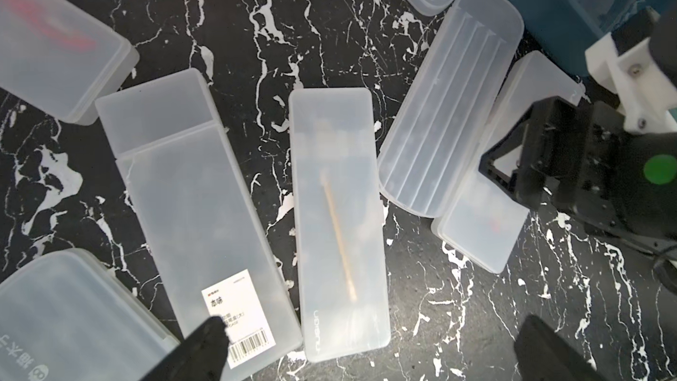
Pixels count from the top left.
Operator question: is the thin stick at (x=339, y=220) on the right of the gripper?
no
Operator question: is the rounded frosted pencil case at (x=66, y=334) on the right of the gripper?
no
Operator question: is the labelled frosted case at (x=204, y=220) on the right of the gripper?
no
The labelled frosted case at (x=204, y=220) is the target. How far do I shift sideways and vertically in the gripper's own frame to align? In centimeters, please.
12.2 to the left, then 5.6 down
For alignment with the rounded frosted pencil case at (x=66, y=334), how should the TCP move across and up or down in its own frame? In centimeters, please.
20.3 to the left, then 10.8 down
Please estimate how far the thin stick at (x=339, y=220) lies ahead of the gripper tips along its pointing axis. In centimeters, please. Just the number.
14.3
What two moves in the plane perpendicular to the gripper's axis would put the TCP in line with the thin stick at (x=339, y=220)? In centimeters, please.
2.8 to the left, then 7.3 down
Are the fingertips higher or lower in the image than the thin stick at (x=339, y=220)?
lower
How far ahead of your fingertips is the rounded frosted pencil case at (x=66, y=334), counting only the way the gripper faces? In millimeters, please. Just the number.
75
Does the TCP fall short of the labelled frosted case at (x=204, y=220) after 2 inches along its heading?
yes
